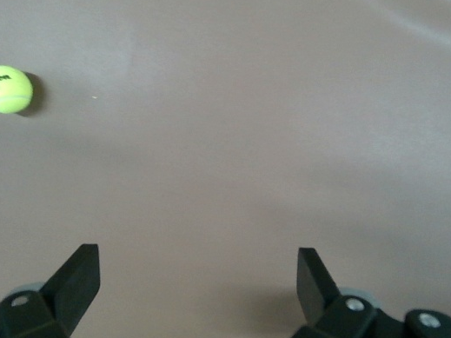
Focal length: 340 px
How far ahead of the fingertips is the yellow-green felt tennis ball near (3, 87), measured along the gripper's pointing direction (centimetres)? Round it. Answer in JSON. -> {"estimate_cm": 31}
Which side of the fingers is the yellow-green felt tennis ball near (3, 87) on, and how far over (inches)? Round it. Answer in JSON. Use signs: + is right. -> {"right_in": -11}
